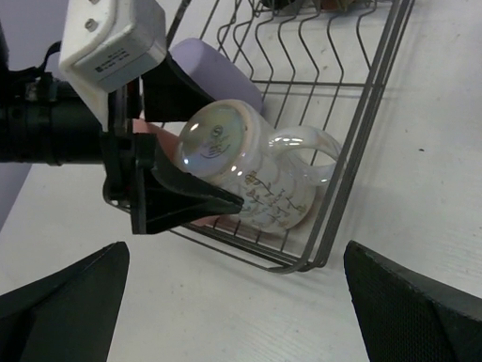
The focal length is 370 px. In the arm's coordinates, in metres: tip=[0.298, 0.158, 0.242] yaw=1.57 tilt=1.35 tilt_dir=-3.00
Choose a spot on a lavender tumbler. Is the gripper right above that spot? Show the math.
Lavender tumbler: pixel (221, 77)
Where the gripper would land: (373, 307)
Gap right in the image ≈ -0.094 m
Gap up in the image ≈ 0.223 m
Image right, in the arm's axes = (cos(yaw), sin(yaw)) = (cos(1.57), sin(1.57)) = (0.001, 1.000)
Image up, in the arm's axes = (-sin(yaw), cos(yaw)) = (-1.000, 0.001)
Move = gap right · image right + gap up · image up = -0.094 · (0.001, 1.000) + 0.223 · (-1.000, 0.001) = (-0.223, -0.094) m
Goal = tip + move = (0.298, 0.158) + (-0.223, -0.094) = (0.075, 0.064) m
Length of the move = √((-0.223)² + (-0.094)²) = 0.242 m
Lined up (within 0.02 m)? 0.242 ≥ 0.02, so no
